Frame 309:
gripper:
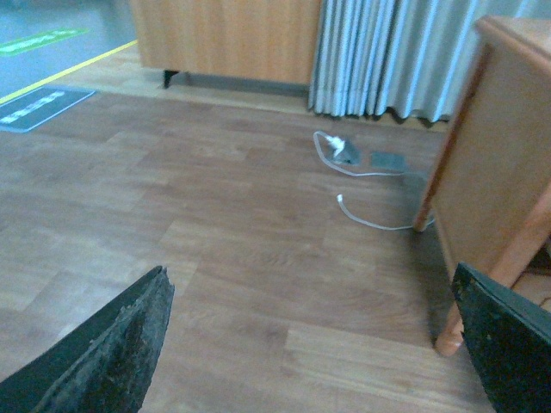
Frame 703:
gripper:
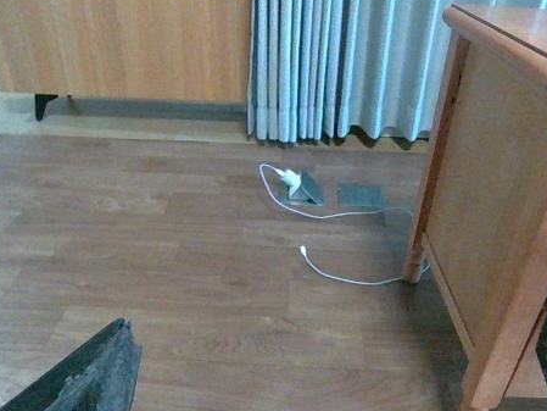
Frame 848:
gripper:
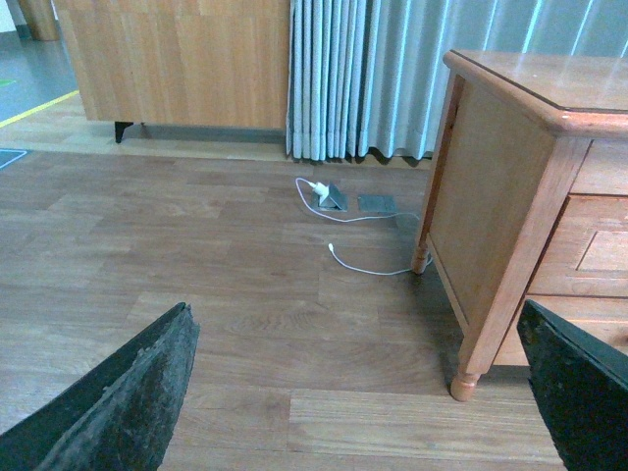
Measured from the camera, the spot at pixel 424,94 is 1469 mm away.
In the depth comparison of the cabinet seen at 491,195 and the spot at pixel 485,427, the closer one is the cabinet seen at 491,195.
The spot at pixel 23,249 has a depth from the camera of 1042 mm.
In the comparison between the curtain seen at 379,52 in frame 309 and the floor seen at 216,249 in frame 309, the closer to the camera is the floor.
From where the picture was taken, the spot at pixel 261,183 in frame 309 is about 1118 mm away.
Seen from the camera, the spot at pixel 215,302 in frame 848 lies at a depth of 898 mm.
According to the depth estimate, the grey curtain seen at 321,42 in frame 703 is 1439 mm from the camera.
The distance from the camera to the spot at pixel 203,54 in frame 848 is 1471 mm.
